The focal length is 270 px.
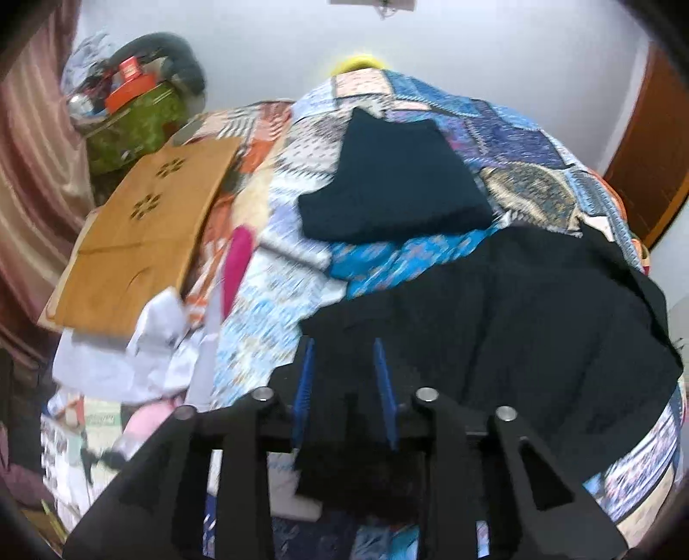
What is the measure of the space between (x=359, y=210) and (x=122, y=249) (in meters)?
0.406

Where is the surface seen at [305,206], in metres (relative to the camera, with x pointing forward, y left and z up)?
(0.341, 0.051, 0.095)

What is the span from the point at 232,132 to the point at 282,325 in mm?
658

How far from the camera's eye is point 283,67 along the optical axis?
1008mm

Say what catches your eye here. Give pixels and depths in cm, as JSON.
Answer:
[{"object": "patchwork quilt", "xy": [529, 189], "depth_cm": 32.3}, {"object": "wooden board", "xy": [142, 224], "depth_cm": 36.8}, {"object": "pink toy", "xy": [146, 420], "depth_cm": 24.9}, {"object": "folded dark garment", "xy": [396, 185], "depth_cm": 34.4}, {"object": "black pants", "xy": [516, 323], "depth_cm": 17.3}]

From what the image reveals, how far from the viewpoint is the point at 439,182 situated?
0.332 metres

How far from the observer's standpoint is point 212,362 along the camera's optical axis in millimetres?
214

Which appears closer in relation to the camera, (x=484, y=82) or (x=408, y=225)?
(x=408, y=225)

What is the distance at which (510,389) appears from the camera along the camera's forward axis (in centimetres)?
14.2

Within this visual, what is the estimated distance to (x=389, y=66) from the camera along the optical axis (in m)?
1.030

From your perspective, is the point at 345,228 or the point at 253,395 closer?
the point at 253,395

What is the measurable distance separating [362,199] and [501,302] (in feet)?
0.722

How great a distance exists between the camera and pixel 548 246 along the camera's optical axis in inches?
8.28

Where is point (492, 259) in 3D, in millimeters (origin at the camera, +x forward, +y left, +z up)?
(217, -137, 18)

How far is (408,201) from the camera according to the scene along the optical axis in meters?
0.322

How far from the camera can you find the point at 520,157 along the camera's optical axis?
43.4 cm

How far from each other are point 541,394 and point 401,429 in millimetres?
138
